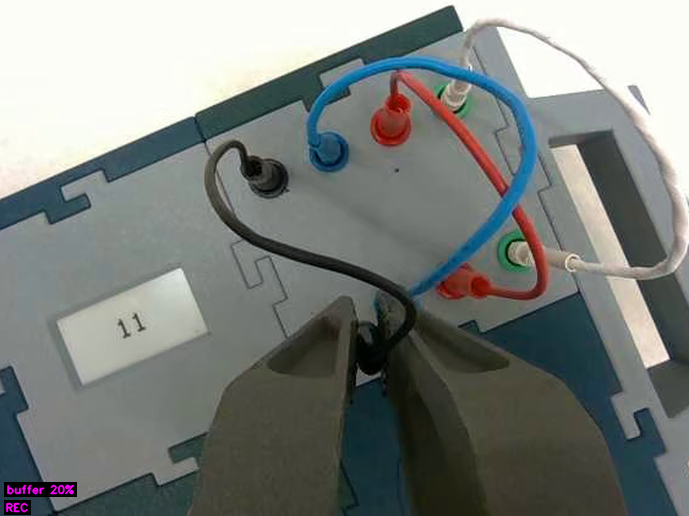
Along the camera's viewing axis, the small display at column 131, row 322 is 185 mm out.
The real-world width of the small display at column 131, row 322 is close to 26 mm.
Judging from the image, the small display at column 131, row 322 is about 50 mm long.
